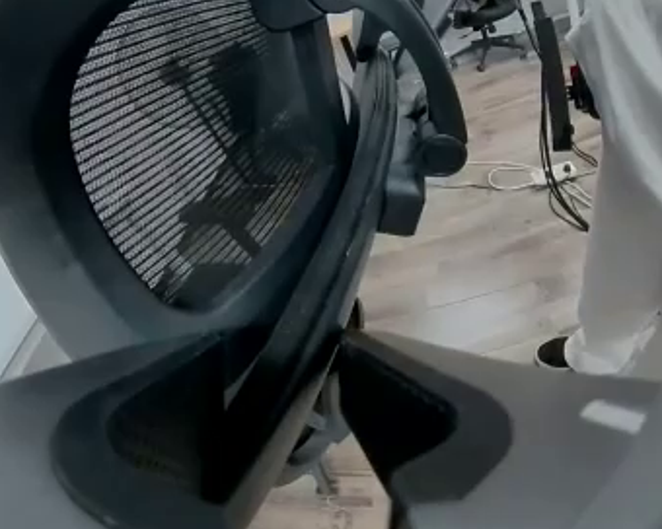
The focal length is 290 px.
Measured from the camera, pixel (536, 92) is 1.632 meters away.
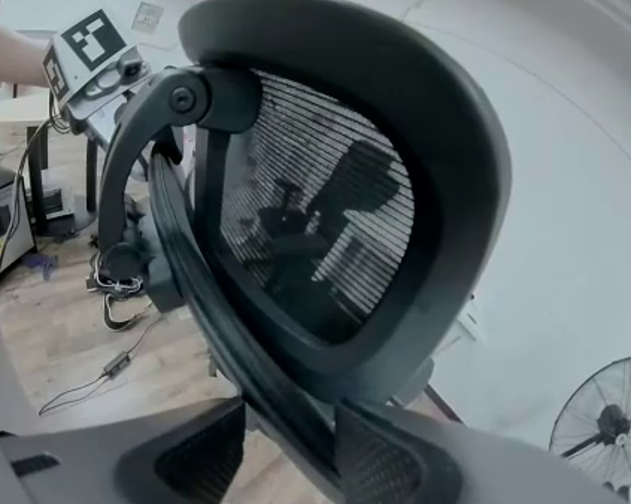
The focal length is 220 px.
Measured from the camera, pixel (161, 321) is 0.960 meters away.
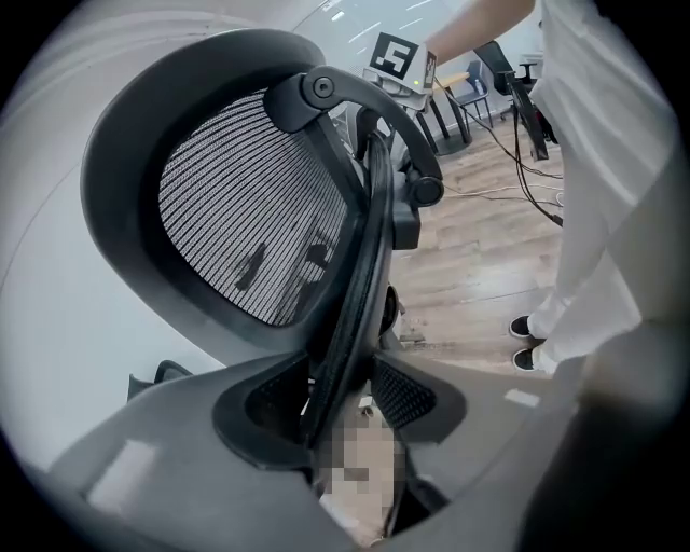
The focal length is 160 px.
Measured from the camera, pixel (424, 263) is 1.169 meters away.
